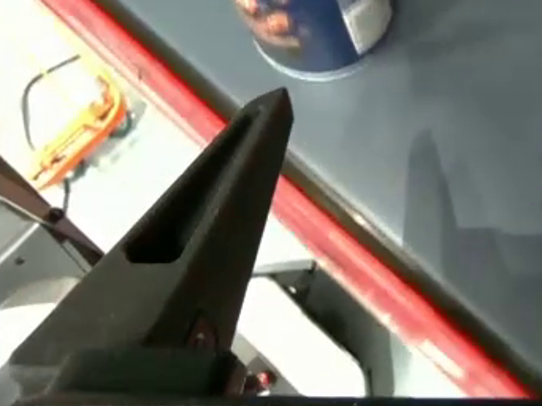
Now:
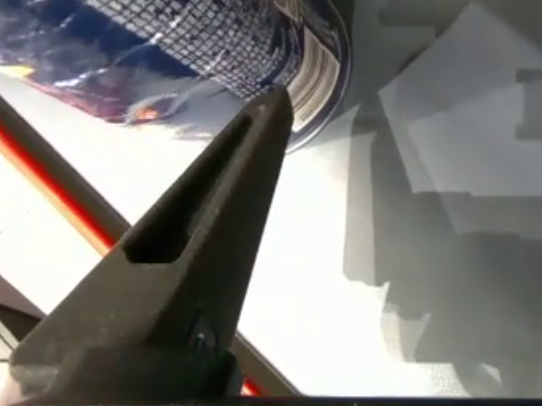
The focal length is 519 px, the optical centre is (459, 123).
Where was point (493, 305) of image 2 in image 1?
[481, 140]
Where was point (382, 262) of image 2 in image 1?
[398, 114]
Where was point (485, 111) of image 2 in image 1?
[472, 10]
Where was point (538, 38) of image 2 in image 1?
out of view
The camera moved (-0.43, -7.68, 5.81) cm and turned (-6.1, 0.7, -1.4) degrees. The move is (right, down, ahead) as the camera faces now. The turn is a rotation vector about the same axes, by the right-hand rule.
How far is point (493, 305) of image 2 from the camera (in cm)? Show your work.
In image 1: (481, 140)
Lens distortion: small
Without the rotation = (481, 140) rotated by (6.1, -0.7, 1.4) degrees = (475, 85)
Parallax in y = 85 − 305 = -220 px
Pixels from centre = 85 − 123 = -38 px
Depth = (focal length × move down − pixels from centre × move ahead) ÷ parallax = (519 × (-7.68) − (-38) × 5.81) ÷ (-220) = (-3985.92 − (-220.78)) ÷ (-220) = -3765.14 ÷ (-220) = 17.1 cm
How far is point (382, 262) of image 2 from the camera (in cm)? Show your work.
In image 1: (398, 114)
Lens distortion: small
Without the rotation = (398, 114) rotated by (6.1, -0.7, 1.4) degrees = (392, 57)
Parallax in y = 57 − 262 = -205 px
Pixels from centre = 57 − 123 = -66 px
Depth = (focal length × move down − pixels from centre × move ahead) ÷ parallax = (519 × (-7.68) − (-66) × 5.81) ÷ (-205) = (-3985.92 − (-383.46)) ÷ (-205) = -3602.46 ÷ (-205) = 17.6 cm
